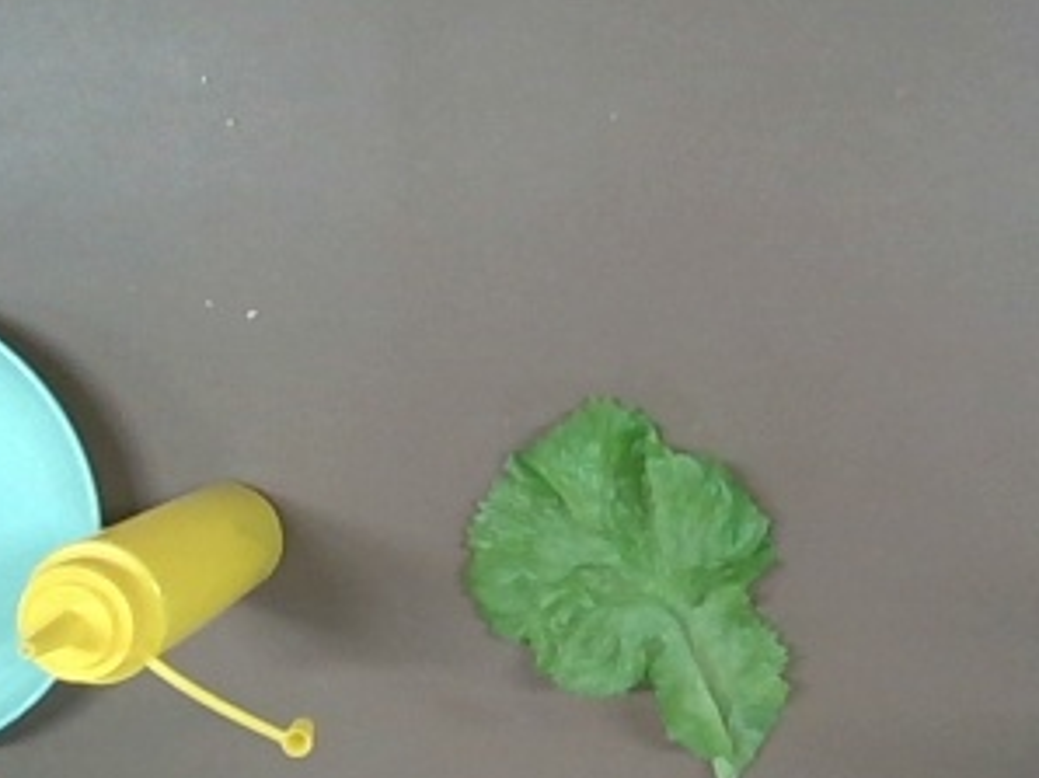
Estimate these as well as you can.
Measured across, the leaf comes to 142 mm.
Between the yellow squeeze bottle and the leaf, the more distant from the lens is the leaf.
